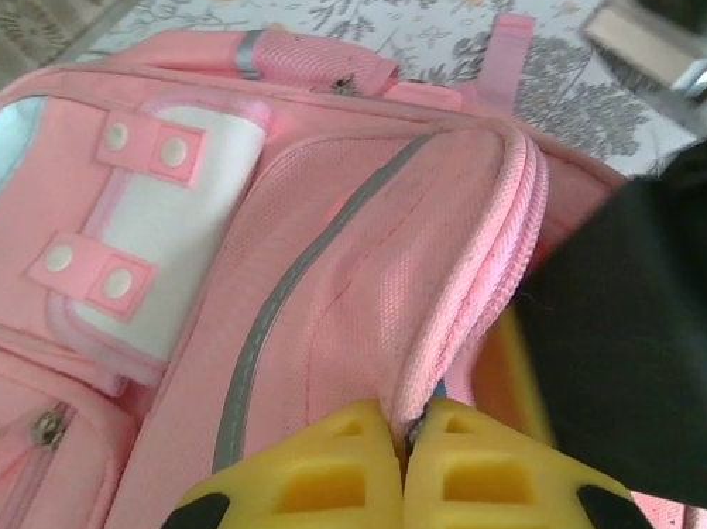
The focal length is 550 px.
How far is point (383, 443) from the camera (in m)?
0.07
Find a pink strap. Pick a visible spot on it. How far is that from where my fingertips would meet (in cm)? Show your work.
Where the fingertips would meet: at (402, 427), depth: about 9.4 cm
Pink strap: at (497, 81), depth: about 35.8 cm
Forward = object depth - fingertip depth = 35.8 - 9.4 = 26.4 cm
Right of the fingertips: about 6.7 cm
Down from the fingertips: about -12.9 cm
Straight-line distance = sqrt(forward^2 + right^2 + down^2) = sqrt(26.4^2 + 6.7^2 + (-12.9)^2) = 30.1 cm
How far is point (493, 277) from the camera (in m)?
0.10
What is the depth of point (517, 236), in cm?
10.2
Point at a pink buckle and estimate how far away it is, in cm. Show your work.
Pixel: (78, 267)
Edge pixels: (79, 299), (102, 244)
Apparent span = sqrt((102 - 79)^2 + (299 - 244)^2) = 60 px
Actual span: about 2.4 cm
Distance = focal length * actual span / apparent span = 550 * 2.4 / 60 = 22.0 cm
